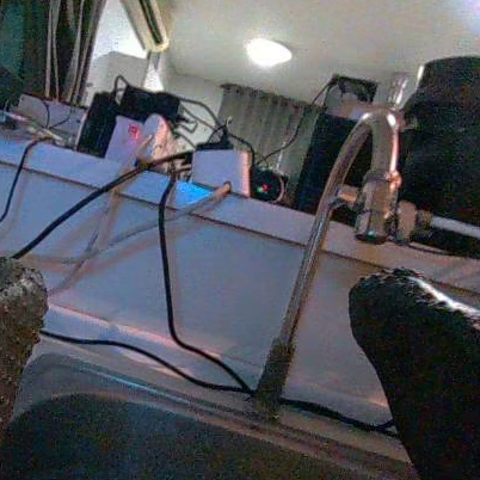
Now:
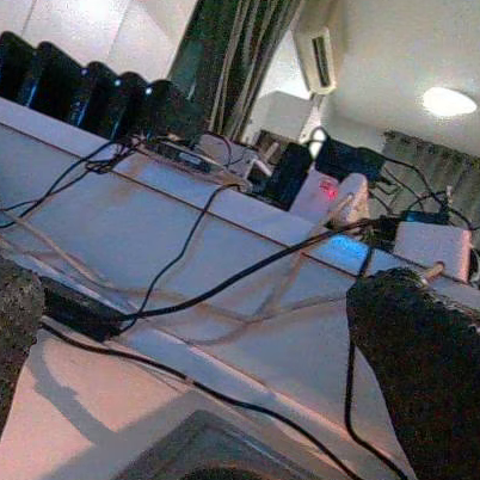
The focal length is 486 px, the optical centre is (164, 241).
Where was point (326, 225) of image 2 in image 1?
[135, 164]
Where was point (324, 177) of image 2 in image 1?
[130, 122]
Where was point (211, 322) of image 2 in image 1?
[47, 273]
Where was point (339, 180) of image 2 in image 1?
[142, 123]
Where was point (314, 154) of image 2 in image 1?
[119, 102]
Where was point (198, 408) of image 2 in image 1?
[44, 352]
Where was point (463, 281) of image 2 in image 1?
[247, 195]
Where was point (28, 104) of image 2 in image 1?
out of view
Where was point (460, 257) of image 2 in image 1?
[242, 175]
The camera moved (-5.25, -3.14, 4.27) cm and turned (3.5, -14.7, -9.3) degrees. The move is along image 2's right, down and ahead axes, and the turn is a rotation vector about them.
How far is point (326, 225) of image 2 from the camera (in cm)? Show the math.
Same point in image 1: (135, 164)
Lens distortion: small
Corrected for the turn = (135, 164) rotated by (-3.5, 14.7, 9.3) degrees = (271, 199)
Disparity in x = 271 - 326 = -55 px
Pixels from centre = 271 - 164 = 107 px
Depth = (focal length * move right - pixels from centre * move ahead) / disparity = (486 * (-5.25) - 107 * 4.27) / (-55) = (-2551.5 - 456.89) / (-55) = -3008.39 / (-55) = 54.7 cm
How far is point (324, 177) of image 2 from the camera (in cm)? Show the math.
Same point in image 1: (130, 122)
Lens distortion: small
Corrected for the turn = (130, 122) rotated by (-3.5, 14.7, 9.3) degrees = (273, 157)
Disparity in x = 273 - 324 = -51 px
Pixels from centre = 273 - 164 = 109 px
Depth = (focal length * move right - pixels from centre * move ahead) / disparity = (486 * (-5.25) - 109 * 4.27) / (-51) = (-2551.5 - 465.43) / (-51) = -3016.93 / (-51) = 59.2 cm
